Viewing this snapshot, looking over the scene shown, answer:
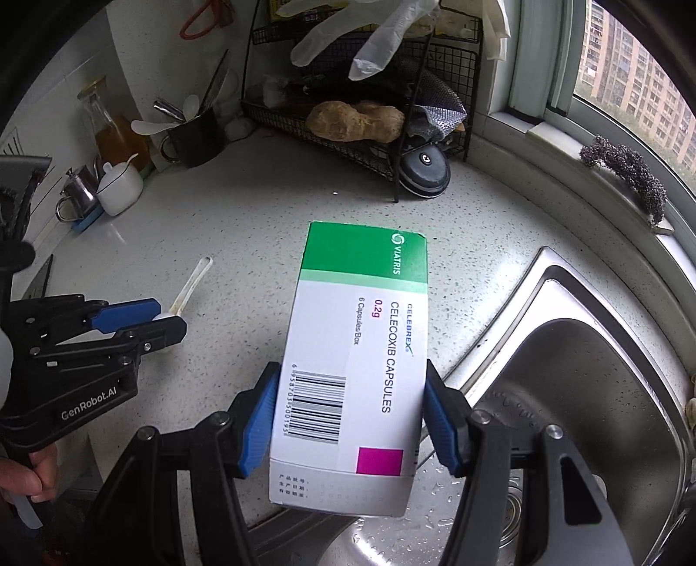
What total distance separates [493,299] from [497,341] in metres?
0.039

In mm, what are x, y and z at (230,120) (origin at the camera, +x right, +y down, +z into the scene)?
(-216, -318, 365)

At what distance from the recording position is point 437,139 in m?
0.217

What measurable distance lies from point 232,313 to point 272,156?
0.839ft

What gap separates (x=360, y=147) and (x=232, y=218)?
166mm

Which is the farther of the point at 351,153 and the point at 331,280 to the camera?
the point at 351,153

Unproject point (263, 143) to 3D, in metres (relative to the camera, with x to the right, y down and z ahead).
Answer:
(-0.142, -0.250, 0.367)

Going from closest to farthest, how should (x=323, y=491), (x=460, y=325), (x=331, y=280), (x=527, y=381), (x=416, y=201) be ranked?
(x=323, y=491) < (x=331, y=280) < (x=460, y=325) < (x=416, y=201) < (x=527, y=381)

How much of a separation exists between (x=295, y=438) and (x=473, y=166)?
364 millimetres

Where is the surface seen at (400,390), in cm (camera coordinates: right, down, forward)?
(1.9, 3.5, 9.4)

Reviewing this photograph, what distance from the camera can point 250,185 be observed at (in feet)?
0.994

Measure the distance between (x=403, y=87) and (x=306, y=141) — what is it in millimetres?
195

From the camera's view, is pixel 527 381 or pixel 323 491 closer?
pixel 323 491

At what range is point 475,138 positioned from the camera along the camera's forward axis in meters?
0.270

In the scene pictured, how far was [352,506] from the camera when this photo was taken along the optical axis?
77mm

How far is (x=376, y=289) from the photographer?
0.359 ft

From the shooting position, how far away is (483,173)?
29.2 centimetres

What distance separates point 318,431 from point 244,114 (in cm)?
51.0

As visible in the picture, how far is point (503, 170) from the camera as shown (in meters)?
0.269

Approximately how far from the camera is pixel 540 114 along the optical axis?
220mm

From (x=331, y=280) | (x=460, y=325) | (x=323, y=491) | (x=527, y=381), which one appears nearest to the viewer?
(x=323, y=491)

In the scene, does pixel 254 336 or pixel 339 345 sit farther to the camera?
pixel 254 336

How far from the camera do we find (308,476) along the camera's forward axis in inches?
3.24
